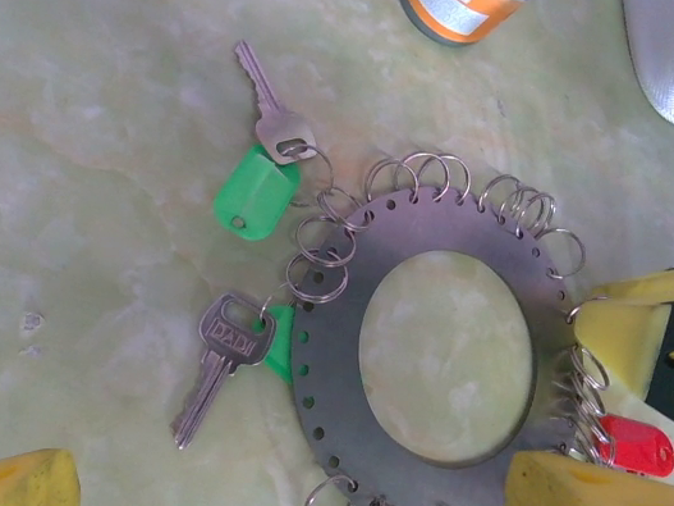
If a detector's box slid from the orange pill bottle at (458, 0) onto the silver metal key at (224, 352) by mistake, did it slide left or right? Left
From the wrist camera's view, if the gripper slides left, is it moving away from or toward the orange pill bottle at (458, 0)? Away from
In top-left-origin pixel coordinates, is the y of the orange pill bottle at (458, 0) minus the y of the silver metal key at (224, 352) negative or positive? Negative
